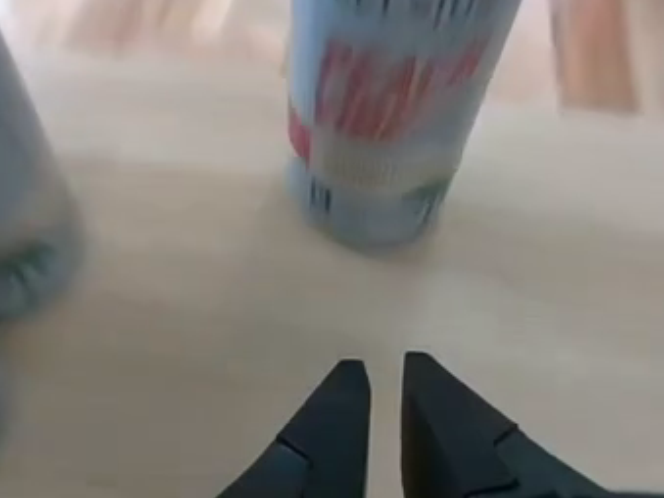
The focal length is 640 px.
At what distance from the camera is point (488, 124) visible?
0.844 ft

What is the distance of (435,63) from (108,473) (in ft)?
0.46

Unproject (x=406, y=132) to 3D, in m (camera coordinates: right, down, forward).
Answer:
(0.020, -0.032, 0.178)

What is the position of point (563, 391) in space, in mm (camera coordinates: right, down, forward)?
(72, 45, 199)

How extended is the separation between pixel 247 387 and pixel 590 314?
116mm

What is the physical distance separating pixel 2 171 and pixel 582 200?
7.67 inches

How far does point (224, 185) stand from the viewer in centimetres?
23.2

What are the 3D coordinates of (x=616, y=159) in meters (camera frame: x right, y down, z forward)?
(0.111, -0.035, 0.252)

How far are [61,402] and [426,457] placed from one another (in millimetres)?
143

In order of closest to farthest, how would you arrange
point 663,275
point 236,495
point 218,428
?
1. point 236,495
2. point 218,428
3. point 663,275

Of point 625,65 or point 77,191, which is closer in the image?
point 77,191

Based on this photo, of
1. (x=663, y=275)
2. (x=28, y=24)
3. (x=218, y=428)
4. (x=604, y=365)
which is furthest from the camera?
(x=28, y=24)

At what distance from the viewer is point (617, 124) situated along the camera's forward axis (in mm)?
262

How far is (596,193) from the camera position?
0.797 feet

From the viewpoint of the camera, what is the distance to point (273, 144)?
0.24 m

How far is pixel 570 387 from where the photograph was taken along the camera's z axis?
20.0 cm

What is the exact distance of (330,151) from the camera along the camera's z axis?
0.19 m

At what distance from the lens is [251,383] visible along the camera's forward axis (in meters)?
0.19

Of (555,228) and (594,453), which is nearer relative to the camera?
(594,453)

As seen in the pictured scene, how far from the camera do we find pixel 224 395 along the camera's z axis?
0.19 meters

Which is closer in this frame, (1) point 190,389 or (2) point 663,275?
(1) point 190,389

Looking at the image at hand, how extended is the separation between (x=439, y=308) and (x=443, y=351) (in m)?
0.02

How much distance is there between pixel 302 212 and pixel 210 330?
0.181 ft
